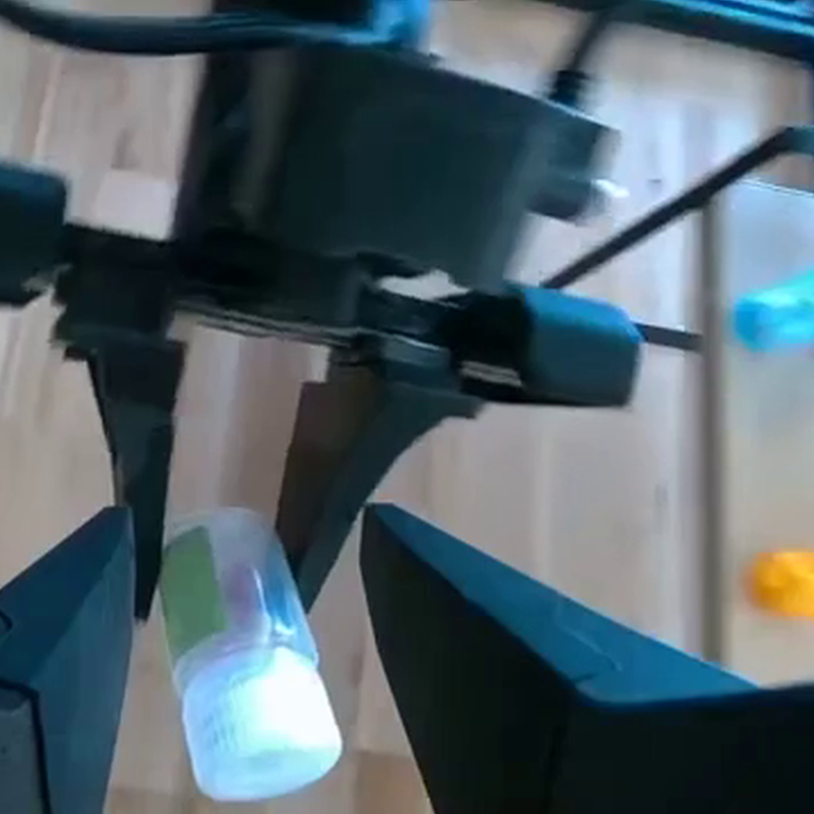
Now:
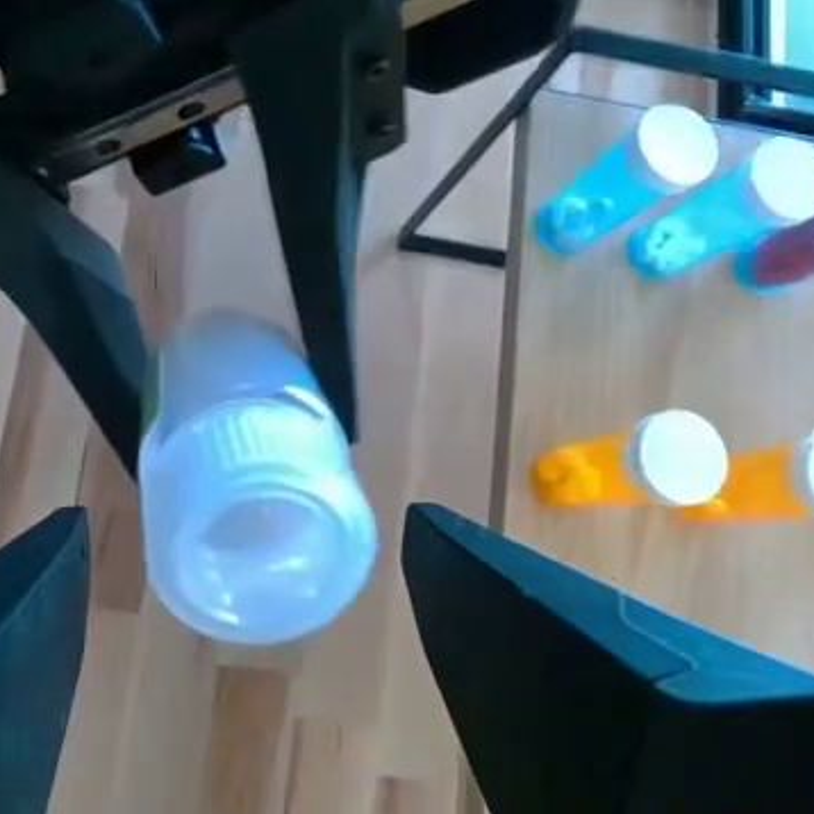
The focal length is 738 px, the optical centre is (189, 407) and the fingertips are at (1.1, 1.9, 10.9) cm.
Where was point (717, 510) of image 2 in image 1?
out of view
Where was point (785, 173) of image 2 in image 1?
out of view
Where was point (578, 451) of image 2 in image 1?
[802, 557]
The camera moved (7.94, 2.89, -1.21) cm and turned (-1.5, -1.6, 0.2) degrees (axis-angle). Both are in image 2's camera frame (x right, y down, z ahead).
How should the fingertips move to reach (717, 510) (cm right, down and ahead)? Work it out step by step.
Match in image 1: out of view, so can't triangulate
Estimated depth ≈ 25.0 cm
Right of the camera ≈ 18.1 cm
Down from the camera ≈ 3.5 cm
Offset = (right, down, depth) − fingertips = (18.1, 3.5, 25.0) − (1.1, 1.9, 10.9) = (17.0, 1.6, 14.1) cm
Between the fingers? no
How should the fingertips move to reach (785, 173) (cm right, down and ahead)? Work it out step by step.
Match in image 1: out of view, so can't triangulate
Estimated depth ≈ 22.4 cm
Right of the camera ≈ 18.4 cm
Down from the camera ≈ -7.2 cm
Offset = (right, down, depth) − fingertips = (18.4, -7.2, 22.4) − (1.1, 1.9, 10.9) = (17.3, -9.1, 11.5) cm
Between the fingers? no
